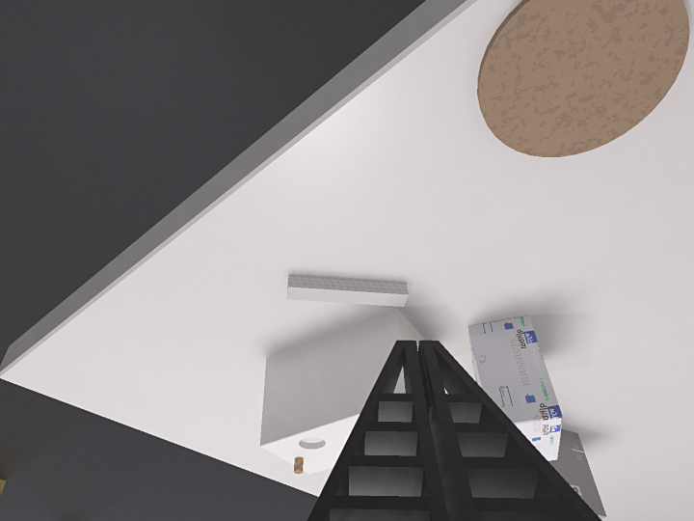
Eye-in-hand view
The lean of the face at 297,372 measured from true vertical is 0°.
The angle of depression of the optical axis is 43°.
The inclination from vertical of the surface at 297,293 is 90°.
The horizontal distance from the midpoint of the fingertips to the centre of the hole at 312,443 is 230 mm.
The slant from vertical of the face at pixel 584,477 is 0°.
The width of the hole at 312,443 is 18 mm.
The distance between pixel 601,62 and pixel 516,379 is 193 mm.
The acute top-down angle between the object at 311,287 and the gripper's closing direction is 9°.
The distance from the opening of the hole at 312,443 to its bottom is 4 mm.
